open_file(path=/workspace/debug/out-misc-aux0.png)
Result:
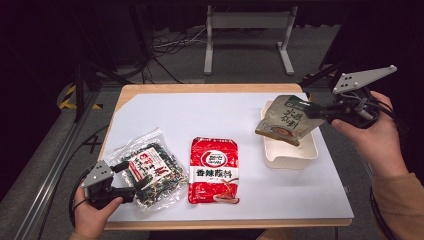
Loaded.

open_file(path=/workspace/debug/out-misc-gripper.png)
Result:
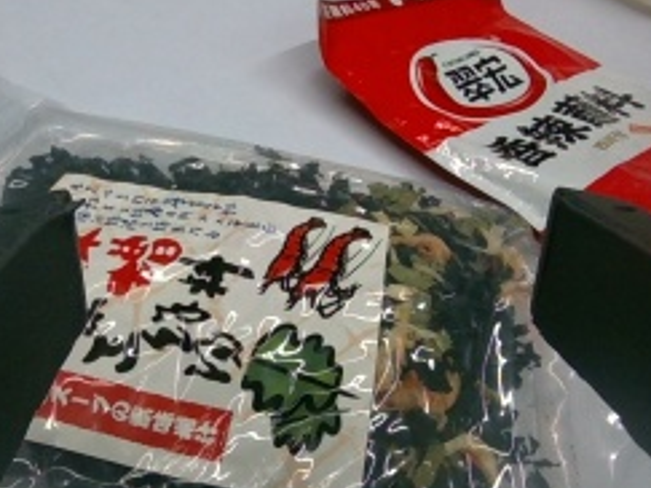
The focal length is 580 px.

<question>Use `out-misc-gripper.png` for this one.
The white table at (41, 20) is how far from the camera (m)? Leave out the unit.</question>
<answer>0.31</answer>
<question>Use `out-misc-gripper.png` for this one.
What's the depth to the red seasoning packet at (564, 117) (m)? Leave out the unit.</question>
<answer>0.29</answer>
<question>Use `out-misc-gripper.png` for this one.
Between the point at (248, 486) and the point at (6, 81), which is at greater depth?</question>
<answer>point at (6, 81)</answer>
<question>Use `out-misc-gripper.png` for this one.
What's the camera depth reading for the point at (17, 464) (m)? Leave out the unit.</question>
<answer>0.14</answer>
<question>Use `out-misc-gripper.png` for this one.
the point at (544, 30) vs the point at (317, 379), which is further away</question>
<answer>point at (544, 30)</answer>
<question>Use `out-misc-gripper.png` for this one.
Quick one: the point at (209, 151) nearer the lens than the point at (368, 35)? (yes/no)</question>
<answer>Yes</answer>
